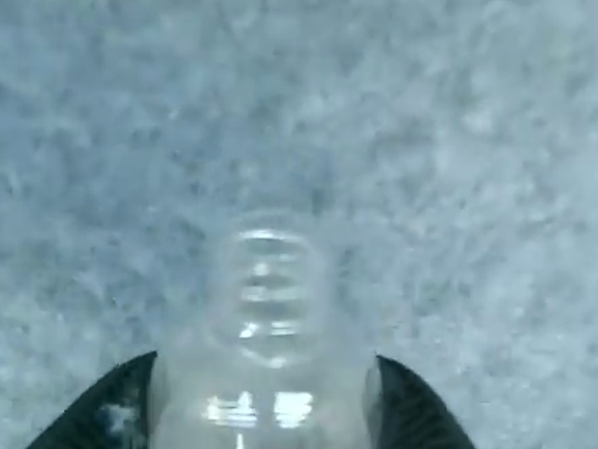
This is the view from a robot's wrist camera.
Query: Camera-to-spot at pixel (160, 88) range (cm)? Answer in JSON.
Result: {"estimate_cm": 10.6}
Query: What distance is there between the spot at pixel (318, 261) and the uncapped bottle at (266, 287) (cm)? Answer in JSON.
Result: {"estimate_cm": 1.1}
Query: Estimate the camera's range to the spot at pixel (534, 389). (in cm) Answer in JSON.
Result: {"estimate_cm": 13.2}
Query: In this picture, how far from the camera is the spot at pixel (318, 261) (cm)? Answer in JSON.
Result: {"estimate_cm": 11.8}
